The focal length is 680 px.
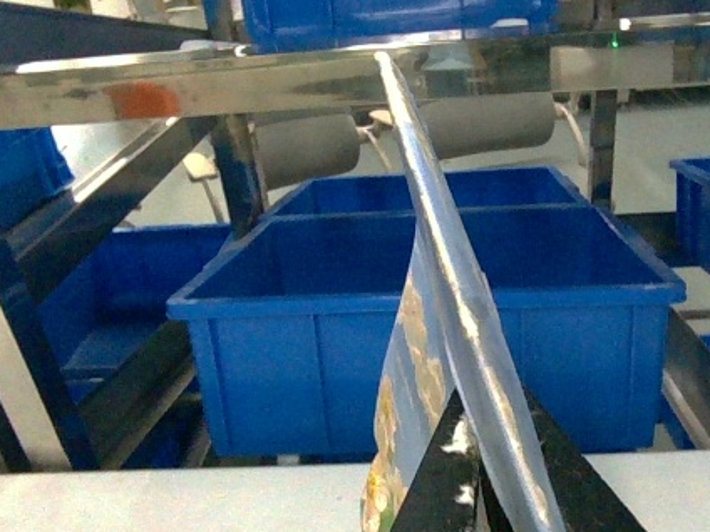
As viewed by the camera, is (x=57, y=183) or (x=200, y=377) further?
(x=57, y=183)

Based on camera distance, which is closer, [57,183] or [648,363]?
[648,363]

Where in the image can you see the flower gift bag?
(434, 256)

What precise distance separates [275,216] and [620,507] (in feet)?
3.004

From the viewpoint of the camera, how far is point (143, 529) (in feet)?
1.827

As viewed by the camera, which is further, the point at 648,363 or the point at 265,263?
the point at 265,263

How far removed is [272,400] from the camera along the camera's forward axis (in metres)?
0.658

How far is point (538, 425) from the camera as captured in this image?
0.260 ft

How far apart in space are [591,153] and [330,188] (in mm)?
462

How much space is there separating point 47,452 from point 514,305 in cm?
43.9

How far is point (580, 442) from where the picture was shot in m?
0.628

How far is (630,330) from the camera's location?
584mm

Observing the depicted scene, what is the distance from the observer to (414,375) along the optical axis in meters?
0.144

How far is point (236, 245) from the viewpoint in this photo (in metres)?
0.829

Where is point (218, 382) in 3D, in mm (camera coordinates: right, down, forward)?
(-127, 110, 656)

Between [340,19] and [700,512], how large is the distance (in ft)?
1.840

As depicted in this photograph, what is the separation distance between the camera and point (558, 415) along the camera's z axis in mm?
622

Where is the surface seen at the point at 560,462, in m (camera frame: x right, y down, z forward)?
(0.023, 0.022, 0.075)
